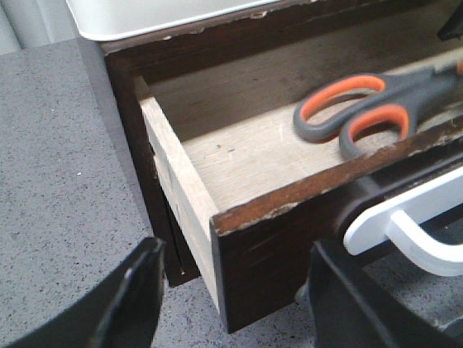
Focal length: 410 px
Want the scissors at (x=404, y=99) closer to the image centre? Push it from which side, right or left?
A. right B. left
A
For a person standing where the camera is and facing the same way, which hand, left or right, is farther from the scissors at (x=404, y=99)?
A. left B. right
A
